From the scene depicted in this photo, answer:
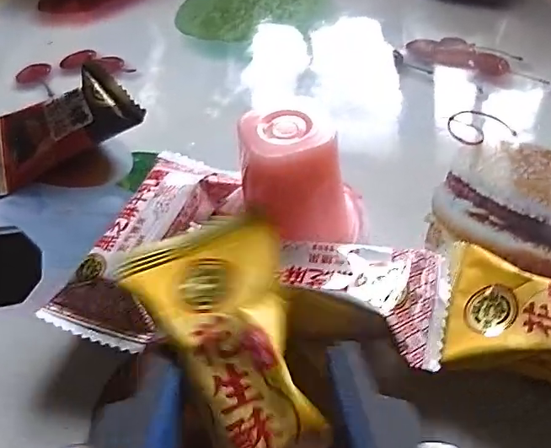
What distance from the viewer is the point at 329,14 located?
25.3 cm

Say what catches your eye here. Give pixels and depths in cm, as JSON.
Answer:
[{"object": "yellow snack packet", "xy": [254, 407], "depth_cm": 10.1}]

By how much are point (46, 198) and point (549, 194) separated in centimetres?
18.4

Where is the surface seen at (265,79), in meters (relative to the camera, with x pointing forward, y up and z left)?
(0.218, 0.062, 0.004)

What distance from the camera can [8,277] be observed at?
109 millimetres

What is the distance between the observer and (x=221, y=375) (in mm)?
103

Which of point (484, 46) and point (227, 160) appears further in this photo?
point (484, 46)

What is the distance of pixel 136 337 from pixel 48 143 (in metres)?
0.096

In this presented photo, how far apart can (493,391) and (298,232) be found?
6.9 cm

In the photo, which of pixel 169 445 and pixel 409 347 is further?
pixel 409 347

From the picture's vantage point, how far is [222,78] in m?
0.220

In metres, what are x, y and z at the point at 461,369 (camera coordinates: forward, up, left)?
(0.123, -0.037, -0.048)

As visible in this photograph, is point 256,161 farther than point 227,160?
No

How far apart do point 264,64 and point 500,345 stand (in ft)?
0.523

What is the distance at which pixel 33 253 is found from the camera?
114 mm

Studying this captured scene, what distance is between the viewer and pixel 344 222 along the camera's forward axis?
147 mm

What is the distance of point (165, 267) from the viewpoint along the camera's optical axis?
11.8 centimetres

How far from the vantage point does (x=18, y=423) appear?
0.416 ft
